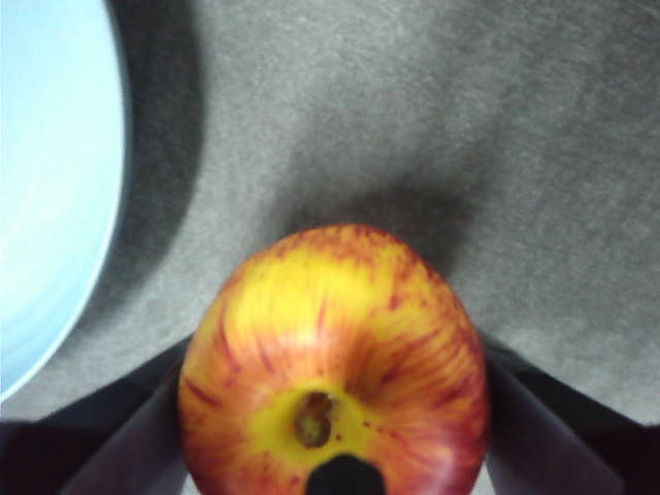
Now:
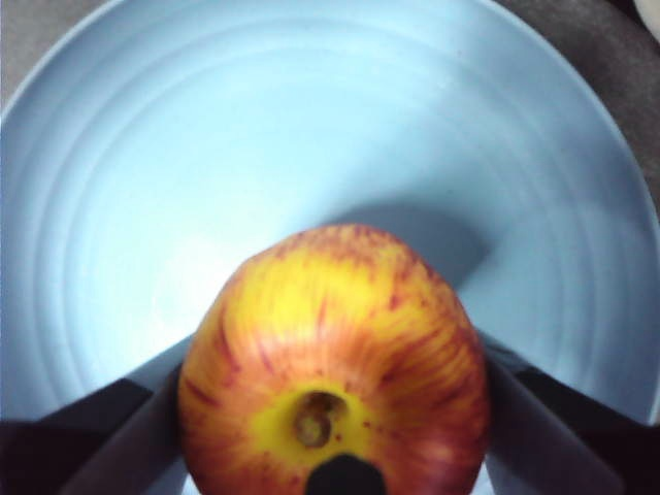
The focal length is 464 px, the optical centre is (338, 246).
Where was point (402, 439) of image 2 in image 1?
moved
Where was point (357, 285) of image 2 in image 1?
moved
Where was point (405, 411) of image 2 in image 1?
moved
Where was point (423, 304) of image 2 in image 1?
moved
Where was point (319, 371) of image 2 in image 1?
moved
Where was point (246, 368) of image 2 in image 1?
moved
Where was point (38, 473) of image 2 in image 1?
on the gripper
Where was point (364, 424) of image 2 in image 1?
moved
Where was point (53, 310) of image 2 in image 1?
out of view
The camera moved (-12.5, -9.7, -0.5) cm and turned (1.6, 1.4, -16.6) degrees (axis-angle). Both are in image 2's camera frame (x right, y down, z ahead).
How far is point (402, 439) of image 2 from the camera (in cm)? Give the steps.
Match in image 1: it moved, so can't triangulate
Depth ≈ 8.3 cm
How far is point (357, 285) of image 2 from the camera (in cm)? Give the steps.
Match in image 1: it moved, so can't triangulate
Depth ≈ 8.5 cm
